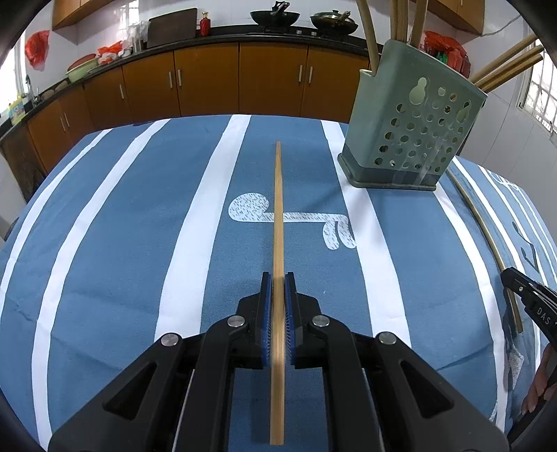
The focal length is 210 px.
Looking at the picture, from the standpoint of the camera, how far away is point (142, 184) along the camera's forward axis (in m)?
0.180

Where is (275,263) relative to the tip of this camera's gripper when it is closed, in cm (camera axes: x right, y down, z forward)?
(-0.1, -1.2, 0.2)

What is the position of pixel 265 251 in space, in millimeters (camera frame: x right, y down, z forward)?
(-9, 18, 144)

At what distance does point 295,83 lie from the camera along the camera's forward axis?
1043mm

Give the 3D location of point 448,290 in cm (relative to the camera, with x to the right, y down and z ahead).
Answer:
(13.9, 5.3, 12.9)

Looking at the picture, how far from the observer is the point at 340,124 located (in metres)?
0.291

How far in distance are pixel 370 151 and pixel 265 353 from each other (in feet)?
0.569

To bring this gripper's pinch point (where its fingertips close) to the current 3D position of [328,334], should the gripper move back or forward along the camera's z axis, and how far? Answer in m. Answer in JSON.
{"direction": "back", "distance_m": 0.065}

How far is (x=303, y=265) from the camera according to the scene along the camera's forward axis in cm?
14.0

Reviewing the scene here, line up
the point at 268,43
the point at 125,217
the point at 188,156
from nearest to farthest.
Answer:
1. the point at 125,217
2. the point at 188,156
3. the point at 268,43

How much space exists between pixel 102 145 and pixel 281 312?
0.350 m

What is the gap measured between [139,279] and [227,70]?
123.9 centimetres

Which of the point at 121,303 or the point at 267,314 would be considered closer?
the point at 267,314

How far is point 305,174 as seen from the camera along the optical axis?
20.3 cm

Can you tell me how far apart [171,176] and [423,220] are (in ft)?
0.827

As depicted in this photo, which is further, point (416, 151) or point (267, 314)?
point (416, 151)

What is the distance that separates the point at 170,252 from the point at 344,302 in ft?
0.397

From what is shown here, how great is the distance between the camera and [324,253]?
0.481 ft

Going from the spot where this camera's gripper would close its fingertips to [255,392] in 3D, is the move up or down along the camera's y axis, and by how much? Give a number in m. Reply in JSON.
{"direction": "down", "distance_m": 0.052}

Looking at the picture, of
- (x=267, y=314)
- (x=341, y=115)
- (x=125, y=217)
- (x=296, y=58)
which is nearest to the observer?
(x=267, y=314)

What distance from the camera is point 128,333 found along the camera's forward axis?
96 millimetres

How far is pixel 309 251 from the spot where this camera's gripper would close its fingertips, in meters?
0.032

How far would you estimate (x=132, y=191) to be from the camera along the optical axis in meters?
0.174

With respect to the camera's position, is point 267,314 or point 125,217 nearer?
point 267,314

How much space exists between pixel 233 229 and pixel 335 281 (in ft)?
0.261

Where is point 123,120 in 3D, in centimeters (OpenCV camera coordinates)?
(-106.0, -71.9, 105.6)

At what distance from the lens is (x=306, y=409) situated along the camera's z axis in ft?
0.267
